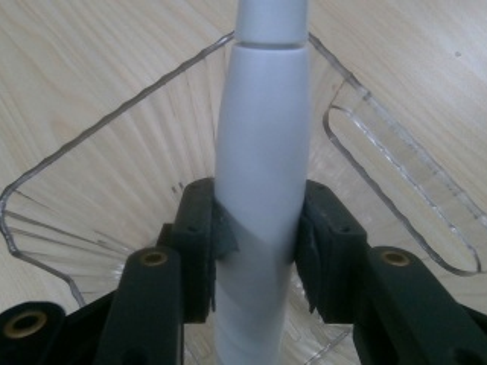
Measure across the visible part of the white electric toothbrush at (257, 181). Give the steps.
Physical size ≈ 2.3 cm
Endpoints: (214, 180), (304, 184)
Apparent size = sqrt((304 - 214)^2 + (184 - 180)^2) = 90 px
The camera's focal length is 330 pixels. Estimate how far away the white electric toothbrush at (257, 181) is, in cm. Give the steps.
Depth = focal length * physical size / apparent size = 330 * 2.3 / 90 = 8.4 cm
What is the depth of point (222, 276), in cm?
9.3
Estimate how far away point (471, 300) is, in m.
0.172
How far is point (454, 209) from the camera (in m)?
0.186
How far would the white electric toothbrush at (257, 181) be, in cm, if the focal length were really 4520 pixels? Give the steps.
Depth = focal length * physical size / apparent size = 4520 * 2.3 / 90 = 115.5 cm
